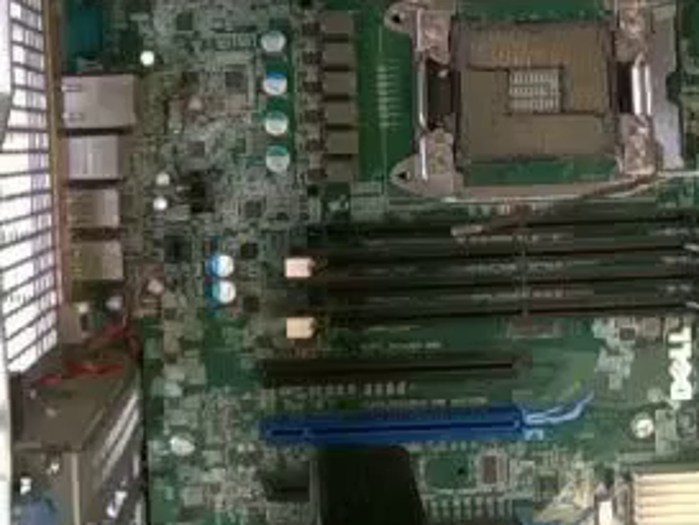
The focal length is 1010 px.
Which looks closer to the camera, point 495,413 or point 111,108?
point 111,108

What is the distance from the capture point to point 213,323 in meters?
0.362

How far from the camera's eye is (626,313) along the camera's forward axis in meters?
0.367

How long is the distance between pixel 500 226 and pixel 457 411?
0.067m

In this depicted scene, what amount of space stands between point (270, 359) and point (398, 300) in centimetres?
5.0

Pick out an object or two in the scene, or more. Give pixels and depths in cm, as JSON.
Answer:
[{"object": "square socket", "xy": [538, 83], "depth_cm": 35.7}]

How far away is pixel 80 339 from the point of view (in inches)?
13.07

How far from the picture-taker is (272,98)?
0.352m

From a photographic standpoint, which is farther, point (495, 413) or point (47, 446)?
point (495, 413)

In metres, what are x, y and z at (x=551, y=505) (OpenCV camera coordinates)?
(0.072, 0.087, 0.377)

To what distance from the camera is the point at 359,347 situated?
0.365 meters

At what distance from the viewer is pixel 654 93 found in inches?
13.95

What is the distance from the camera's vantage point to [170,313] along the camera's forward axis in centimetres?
36.1

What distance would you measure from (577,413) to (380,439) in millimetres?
71

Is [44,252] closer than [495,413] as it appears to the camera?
Yes

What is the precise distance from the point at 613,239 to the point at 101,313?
0.181m

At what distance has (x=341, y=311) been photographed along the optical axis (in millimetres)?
360

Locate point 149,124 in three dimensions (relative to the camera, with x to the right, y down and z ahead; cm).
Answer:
(-7.1, -4.9, 35.2)
